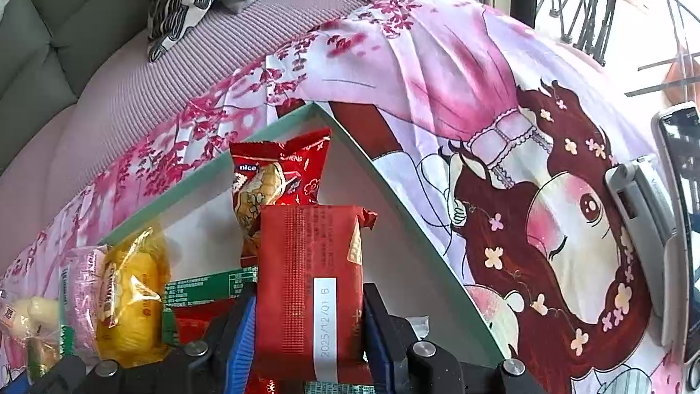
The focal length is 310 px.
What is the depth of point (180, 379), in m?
0.064
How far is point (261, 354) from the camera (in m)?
0.100
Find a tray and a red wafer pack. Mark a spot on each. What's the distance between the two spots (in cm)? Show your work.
Tray: at (401, 207), depth ~ 15.9 cm
Red wafer pack: at (308, 287), depth ~ 10.7 cm
Gap in the image plane ~ 5.7 cm
Depth gap = 15.9 - 10.7 = 5.2 cm
Total distance = sqrt(gap in the image plane**2 + depth gap**2) = sqrt(5.7**2 + 5.2**2) = 7.7 cm
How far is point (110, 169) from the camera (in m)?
0.333
